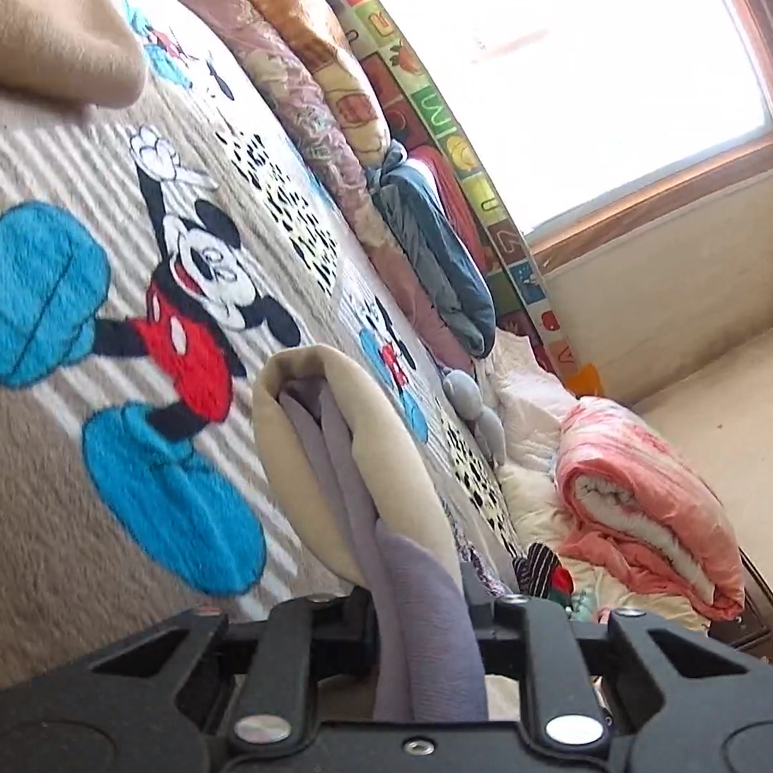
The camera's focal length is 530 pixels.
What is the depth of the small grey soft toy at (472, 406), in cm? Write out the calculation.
Actual span ≈ 25.6 cm
Opposite edges: (450, 371), (505, 459)
Apparent span = √((505 - 450)² + (459 - 371)²) = 104 px
Depth = focal length · actual span / apparent span = 530 · 25.6 / 104 = 130.5 cm
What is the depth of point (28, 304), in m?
0.172
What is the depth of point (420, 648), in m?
0.094
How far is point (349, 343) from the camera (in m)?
0.617
